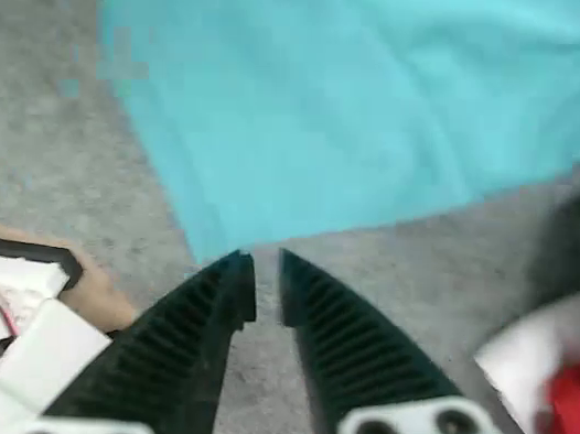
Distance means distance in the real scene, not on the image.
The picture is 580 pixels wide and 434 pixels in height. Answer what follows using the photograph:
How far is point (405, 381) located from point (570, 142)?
14.2cm

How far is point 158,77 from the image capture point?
0.183m

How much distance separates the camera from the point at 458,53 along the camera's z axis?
0.173 meters

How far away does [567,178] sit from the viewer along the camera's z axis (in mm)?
195

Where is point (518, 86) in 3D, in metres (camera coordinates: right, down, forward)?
(0.081, -0.046, 0.177)

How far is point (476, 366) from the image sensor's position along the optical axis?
0.248 metres

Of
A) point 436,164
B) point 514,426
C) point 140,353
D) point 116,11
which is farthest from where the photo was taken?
point 514,426

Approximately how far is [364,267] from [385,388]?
0.447 ft

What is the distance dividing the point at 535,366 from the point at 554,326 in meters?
0.018

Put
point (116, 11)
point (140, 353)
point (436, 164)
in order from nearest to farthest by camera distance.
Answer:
point (140, 353), point (116, 11), point (436, 164)

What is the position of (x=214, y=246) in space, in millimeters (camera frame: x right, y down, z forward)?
(-33, 13, 220)

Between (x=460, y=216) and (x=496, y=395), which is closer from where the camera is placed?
(x=460, y=216)

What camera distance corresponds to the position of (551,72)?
17.4cm

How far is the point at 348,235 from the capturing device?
0.214m

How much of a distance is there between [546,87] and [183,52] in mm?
130

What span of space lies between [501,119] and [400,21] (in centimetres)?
5.2

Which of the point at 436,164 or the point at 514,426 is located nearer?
the point at 436,164

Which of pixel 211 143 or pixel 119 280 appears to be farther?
pixel 119 280

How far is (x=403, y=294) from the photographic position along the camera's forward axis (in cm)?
22.9

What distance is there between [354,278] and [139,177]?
10.3 centimetres

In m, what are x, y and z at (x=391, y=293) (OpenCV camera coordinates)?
(0.046, 0.035, 0.229)

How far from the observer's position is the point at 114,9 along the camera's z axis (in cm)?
17.1

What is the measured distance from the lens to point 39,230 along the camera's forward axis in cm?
22.1
